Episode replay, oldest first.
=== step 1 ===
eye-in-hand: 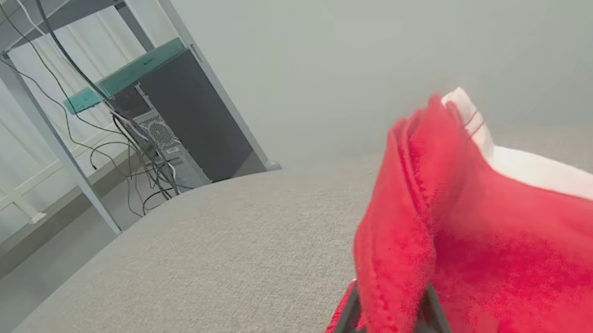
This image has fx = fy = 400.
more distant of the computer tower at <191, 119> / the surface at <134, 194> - The surface at <134, 194>
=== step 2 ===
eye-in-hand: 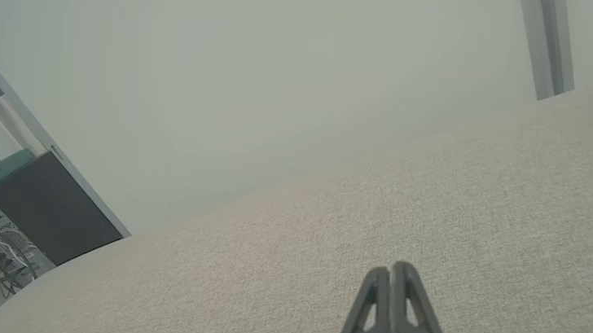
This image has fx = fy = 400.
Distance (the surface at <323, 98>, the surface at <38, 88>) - 0.55 metres
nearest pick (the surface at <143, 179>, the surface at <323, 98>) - The surface at <323, 98>
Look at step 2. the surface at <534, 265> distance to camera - 0.21 metres
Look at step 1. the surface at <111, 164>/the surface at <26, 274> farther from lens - The surface at <111, 164>
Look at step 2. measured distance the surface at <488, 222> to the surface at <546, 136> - 0.13 metres
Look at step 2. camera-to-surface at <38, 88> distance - 0.92 metres
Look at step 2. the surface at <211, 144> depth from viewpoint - 0.88 metres
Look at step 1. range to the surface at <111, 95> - 1.32 metres
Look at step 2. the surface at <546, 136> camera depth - 0.33 metres
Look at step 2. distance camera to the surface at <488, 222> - 0.26 metres
